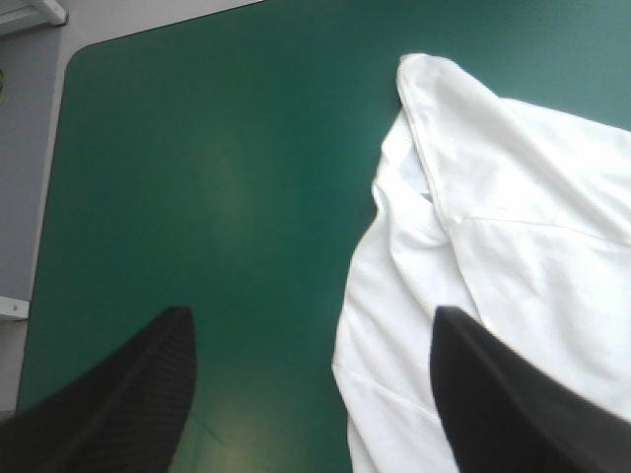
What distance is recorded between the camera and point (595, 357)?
35.1 centimetres

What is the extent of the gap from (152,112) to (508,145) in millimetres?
368

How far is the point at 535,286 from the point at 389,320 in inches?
4.40

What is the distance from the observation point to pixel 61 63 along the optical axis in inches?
24.82

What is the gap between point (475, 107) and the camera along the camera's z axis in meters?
0.419

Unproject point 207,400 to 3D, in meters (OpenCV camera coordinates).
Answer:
(-0.088, 0.160, 0.415)

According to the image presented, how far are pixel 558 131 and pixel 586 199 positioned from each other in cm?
6.5

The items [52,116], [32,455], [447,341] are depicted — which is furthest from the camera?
[52,116]

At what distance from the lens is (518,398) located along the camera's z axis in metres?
0.077

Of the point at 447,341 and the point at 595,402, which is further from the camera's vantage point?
the point at 595,402

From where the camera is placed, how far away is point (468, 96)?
42.4cm

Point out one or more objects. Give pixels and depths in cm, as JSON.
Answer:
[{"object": "T-shirt", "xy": [513, 228], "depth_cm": 38.1}]

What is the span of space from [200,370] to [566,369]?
0.288 m

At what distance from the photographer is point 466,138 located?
419mm

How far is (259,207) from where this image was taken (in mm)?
465

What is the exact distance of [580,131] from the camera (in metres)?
0.403

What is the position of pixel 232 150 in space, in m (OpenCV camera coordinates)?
(-0.080, -0.063, 0.496)

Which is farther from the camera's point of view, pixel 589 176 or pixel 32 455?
pixel 589 176
